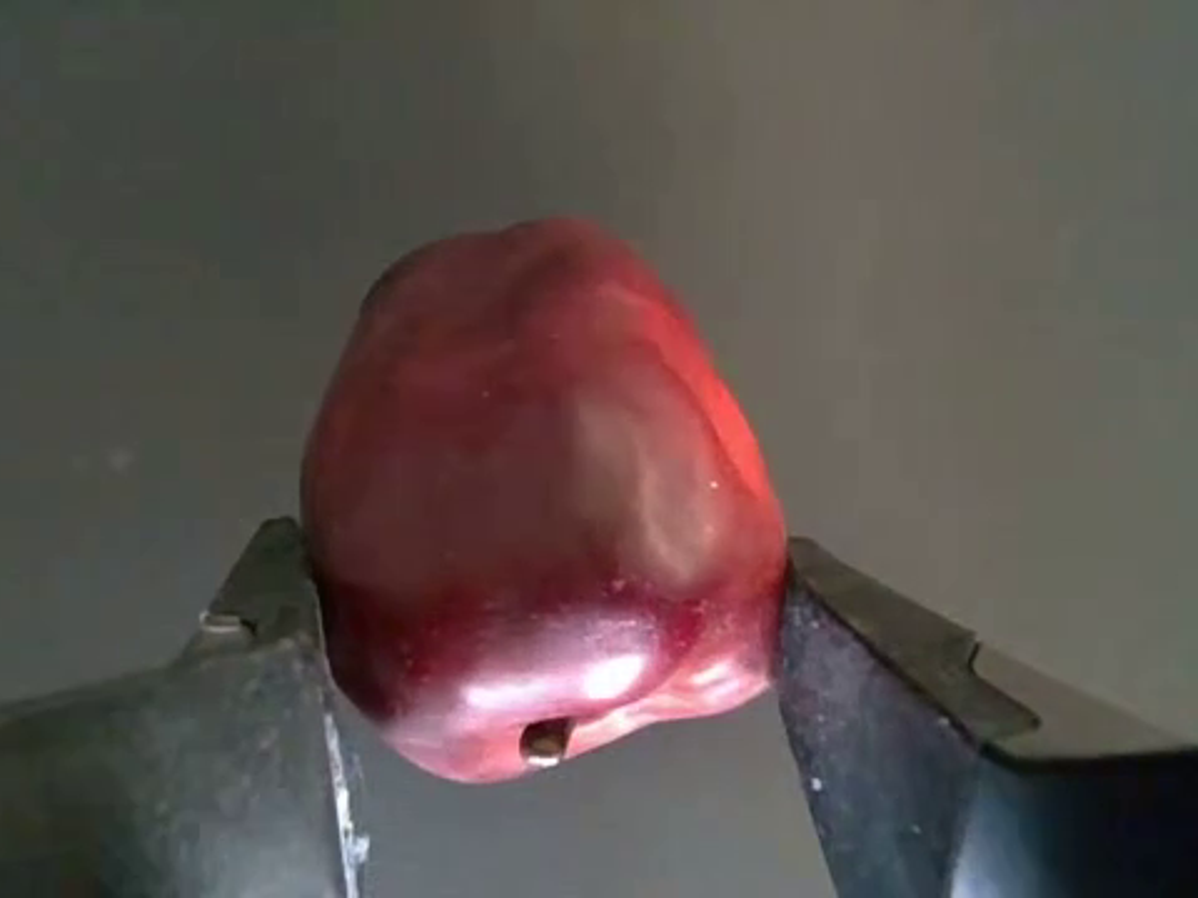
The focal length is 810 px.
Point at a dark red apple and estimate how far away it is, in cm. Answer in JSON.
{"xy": [542, 512], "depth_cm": 8.4}
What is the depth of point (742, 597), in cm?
9.0
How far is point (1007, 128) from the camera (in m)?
0.190
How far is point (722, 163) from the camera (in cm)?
19.2
